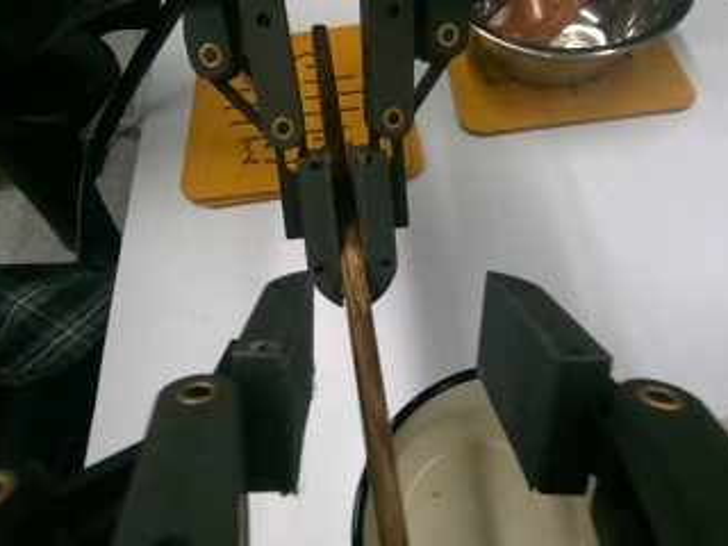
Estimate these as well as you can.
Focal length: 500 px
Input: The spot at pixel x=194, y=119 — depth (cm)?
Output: around 32.7 cm
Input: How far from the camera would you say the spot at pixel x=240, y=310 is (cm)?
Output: around 26.4 cm
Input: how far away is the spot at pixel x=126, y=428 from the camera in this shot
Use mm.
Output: around 239 mm
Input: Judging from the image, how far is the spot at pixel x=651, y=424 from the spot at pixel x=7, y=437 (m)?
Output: around 0.329 m
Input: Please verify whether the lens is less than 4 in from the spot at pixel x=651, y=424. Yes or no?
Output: yes
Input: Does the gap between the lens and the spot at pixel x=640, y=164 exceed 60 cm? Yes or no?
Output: no
